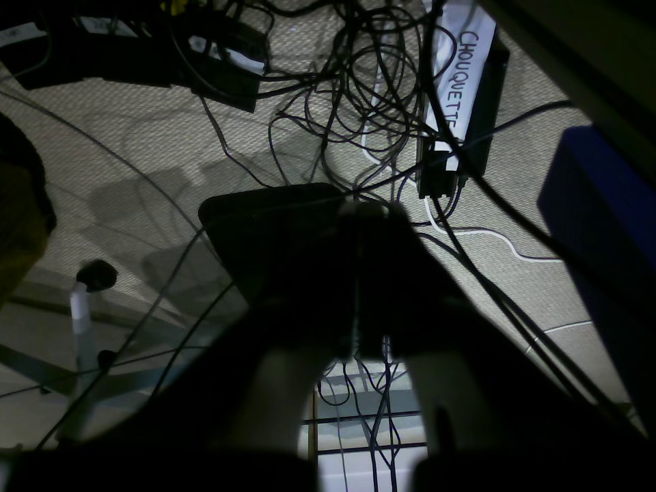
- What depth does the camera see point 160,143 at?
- 32.6 inches
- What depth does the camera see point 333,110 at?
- 29.3 inches
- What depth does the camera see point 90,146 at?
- 33.4 inches
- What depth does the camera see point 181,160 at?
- 33.6 inches
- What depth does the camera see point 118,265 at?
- 43.0 inches
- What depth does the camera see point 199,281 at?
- 43.5 inches
